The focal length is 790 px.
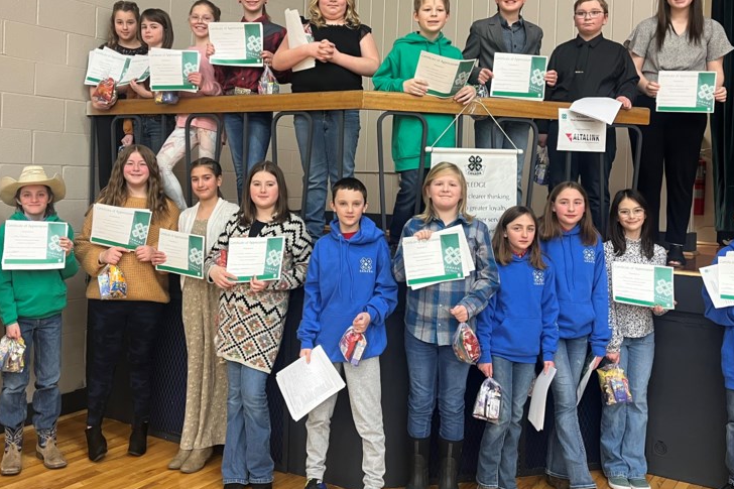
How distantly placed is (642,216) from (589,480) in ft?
3.47

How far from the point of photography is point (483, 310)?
2.88m

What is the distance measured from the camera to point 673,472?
334 centimetres

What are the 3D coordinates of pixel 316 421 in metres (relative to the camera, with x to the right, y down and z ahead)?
(-0.19, 0.67, 2.99)

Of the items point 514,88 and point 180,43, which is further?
point 180,43

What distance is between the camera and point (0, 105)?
11.9ft

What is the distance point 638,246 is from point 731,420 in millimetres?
749

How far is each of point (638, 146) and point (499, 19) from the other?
84 centimetres

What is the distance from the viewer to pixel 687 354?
10.7ft

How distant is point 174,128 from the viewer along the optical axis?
3.74 metres

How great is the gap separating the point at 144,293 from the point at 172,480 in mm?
779

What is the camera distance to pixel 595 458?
3.45 m

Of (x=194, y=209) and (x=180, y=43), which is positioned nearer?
(x=194, y=209)

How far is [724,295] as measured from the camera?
3017 millimetres

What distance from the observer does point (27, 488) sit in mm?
3106

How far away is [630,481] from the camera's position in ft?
10.6

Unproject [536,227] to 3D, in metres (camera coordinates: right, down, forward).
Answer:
(0.64, -0.07, 3.01)

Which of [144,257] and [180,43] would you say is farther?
[180,43]

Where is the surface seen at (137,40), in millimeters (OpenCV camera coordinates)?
(-1173, -1041, 4017)

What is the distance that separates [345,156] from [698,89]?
156cm

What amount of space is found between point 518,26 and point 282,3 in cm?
218
